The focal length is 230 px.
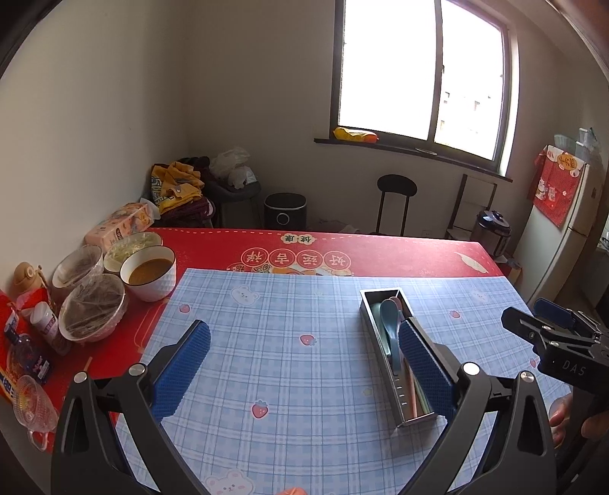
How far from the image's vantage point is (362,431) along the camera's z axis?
264 millimetres

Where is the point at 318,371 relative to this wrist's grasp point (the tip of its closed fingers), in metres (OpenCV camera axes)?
(0.027, 0.163, 0.227)

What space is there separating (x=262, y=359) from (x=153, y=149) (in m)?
1.053

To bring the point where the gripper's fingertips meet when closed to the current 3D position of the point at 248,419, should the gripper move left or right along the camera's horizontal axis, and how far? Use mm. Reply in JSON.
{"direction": "left", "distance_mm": 80}

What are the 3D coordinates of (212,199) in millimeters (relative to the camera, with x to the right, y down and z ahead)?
(-430, -258, 1045)

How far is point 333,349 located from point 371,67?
58.91 inches

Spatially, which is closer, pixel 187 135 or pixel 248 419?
pixel 248 419

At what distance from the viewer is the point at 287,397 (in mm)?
315

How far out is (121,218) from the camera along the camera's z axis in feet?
1.999

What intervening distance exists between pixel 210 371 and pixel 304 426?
17.9 centimetres

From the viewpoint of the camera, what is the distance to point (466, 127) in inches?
47.03

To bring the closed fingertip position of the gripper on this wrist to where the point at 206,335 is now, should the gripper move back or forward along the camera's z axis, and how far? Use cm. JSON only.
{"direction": "back", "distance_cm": 2.7}

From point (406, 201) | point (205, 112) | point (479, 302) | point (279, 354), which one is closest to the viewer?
point (279, 354)

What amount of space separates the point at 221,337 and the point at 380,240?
1.779 ft

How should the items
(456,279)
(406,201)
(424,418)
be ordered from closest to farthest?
(424,418)
(456,279)
(406,201)

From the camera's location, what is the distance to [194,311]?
0.446 metres

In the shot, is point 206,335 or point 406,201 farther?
point 406,201

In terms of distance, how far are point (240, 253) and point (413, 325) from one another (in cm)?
57.3

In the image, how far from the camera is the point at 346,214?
144.1cm

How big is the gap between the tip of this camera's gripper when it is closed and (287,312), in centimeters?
34.5

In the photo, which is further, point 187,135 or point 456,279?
point 187,135

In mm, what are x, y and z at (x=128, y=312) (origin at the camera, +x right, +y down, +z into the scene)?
(-398, 135, 416)

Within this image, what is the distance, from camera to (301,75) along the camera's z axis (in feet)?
3.298

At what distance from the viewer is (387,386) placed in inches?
12.44

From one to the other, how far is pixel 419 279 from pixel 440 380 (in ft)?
1.817

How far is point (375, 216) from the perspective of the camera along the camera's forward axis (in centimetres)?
144.5

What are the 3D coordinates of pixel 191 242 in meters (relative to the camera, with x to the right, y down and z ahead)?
(-0.338, -0.033, 0.657)
